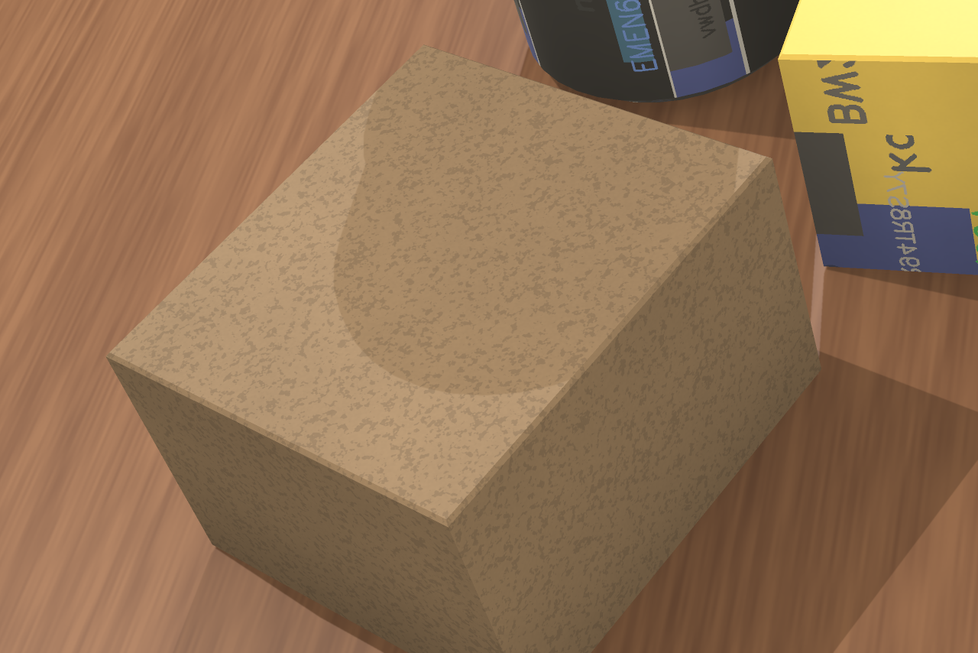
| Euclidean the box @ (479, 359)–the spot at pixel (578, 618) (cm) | 6 |
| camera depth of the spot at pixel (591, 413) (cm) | 41 |
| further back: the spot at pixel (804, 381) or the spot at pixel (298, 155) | spot at pixel (298, 155) |
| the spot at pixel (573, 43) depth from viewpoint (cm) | 53 |
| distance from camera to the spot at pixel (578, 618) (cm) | 42 |
